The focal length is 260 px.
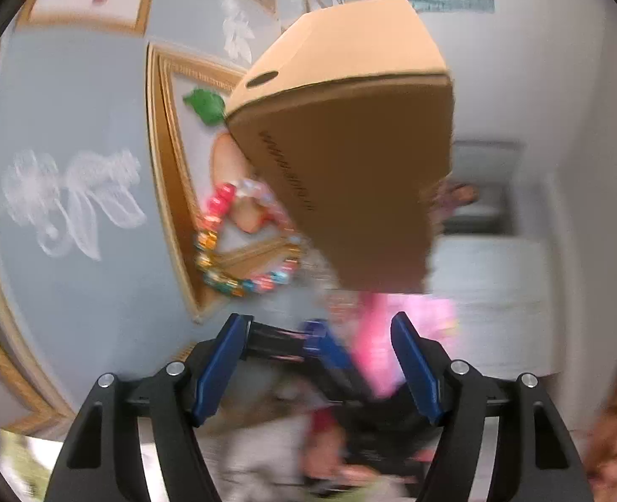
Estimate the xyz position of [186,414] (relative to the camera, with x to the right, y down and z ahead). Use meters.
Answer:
(-0.034, 0.045, 0.055)

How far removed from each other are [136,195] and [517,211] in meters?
3.25

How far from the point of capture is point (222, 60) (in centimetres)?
9.5

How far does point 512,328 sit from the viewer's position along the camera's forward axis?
1.73 m

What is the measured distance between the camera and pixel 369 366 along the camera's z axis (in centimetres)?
46.3

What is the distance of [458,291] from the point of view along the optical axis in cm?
215.7

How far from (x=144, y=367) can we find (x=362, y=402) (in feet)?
0.44

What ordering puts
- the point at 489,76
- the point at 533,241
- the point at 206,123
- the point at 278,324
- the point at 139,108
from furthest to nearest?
the point at 533,241 > the point at 489,76 > the point at 278,324 > the point at 206,123 > the point at 139,108

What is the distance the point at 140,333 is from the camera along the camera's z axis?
70 mm

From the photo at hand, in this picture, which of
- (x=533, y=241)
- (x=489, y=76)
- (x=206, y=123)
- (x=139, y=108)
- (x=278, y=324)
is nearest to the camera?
(x=139, y=108)

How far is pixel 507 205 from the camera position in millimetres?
2395

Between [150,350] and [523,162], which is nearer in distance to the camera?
[150,350]

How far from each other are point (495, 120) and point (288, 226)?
2794mm

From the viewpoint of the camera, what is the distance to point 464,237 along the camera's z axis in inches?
93.76

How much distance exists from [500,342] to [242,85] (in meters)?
2.54

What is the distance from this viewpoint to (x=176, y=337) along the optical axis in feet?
0.28

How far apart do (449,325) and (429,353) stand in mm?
1080

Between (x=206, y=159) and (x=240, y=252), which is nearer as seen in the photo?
(x=206, y=159)

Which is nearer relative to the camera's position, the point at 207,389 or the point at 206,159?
the point at 207,389

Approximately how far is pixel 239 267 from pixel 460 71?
2507 mm

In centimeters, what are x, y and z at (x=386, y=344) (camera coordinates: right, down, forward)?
(15.8, 19.1, 49.1)

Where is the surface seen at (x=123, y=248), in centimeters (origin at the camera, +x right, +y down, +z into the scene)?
(-5.7, -0.1, 6.5)

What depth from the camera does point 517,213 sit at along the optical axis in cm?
219.2
